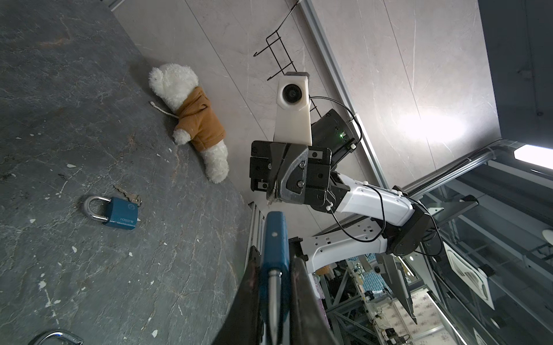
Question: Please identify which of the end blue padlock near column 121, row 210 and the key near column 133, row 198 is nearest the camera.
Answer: the end blue padlock

